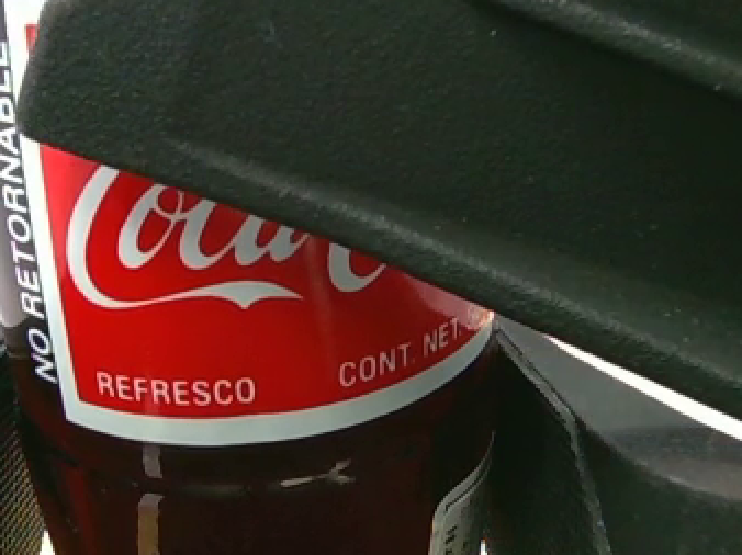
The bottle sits 2.5 inches from the gripper's fingertips.
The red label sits 2.6 inches from the gripper's fingertips.
